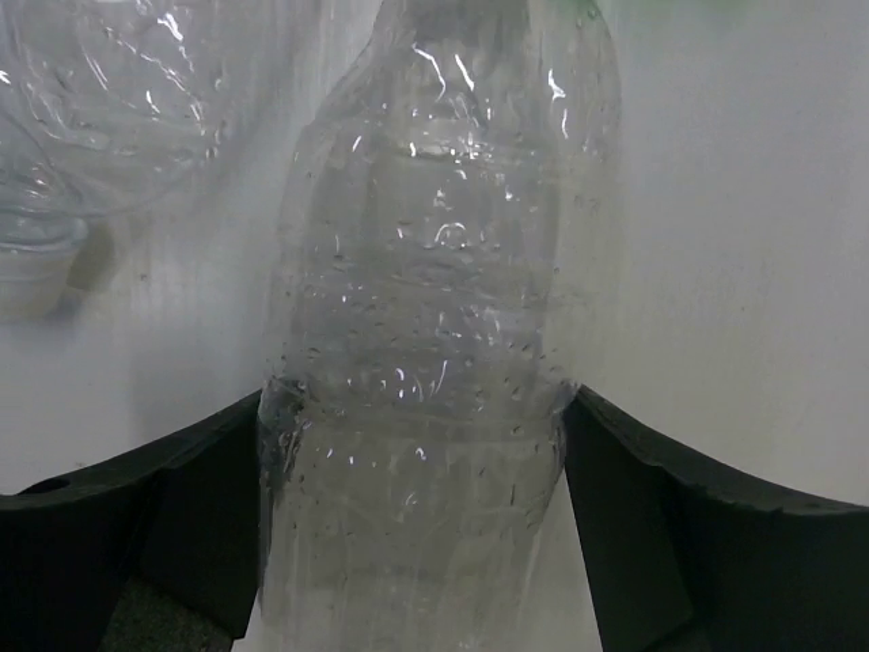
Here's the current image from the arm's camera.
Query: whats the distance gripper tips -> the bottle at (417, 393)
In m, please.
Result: 0.012 m
